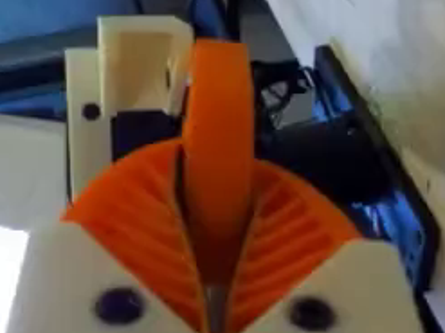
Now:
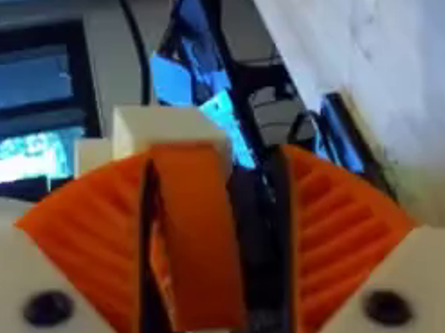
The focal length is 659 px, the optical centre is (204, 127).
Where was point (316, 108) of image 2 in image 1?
[310, 64]
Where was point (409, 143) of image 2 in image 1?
[388, 71]
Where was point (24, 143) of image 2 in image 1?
hidden
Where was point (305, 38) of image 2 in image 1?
[299, 3]
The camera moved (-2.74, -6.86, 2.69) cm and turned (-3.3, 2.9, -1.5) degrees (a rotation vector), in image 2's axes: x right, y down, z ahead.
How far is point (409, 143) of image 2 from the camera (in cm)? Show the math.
In image 1: (388, 71)
Lens distortion: small
With the camera's turn undone = (388, 71) rotated by (3.3, -2.9, 1.5) degrees = (355, 38)
Shift in y = 38 - 143 = -105 px
Pixels from centre = 38 - 127 = -89 px
Depth = (focal length * move down - pixels from centre * move ahead) / shift = (659 * (-6.86) - (-89) * 2.69) / (-105) = (-4520.74 - (-239.41)) / (-105) = -4281.33 / (-105) = 40.8 cm
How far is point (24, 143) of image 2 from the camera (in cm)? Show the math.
In image 1: hidden, so can't triangulate
Depth by eye: about 346.2 cm
